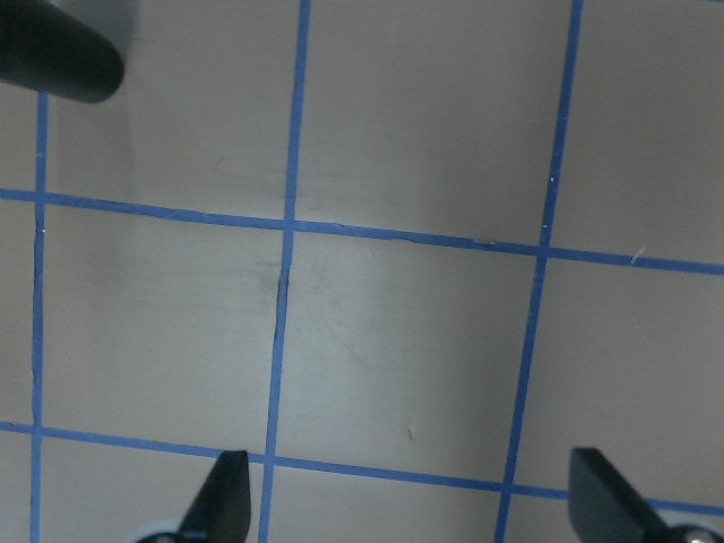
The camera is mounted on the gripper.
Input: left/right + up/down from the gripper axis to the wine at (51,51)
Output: left by 24.5 cm and up by 19.7 cm
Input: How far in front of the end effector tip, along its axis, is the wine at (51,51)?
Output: 24.6 cm
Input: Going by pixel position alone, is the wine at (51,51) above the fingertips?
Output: yes
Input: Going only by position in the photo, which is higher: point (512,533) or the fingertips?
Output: the fingertips
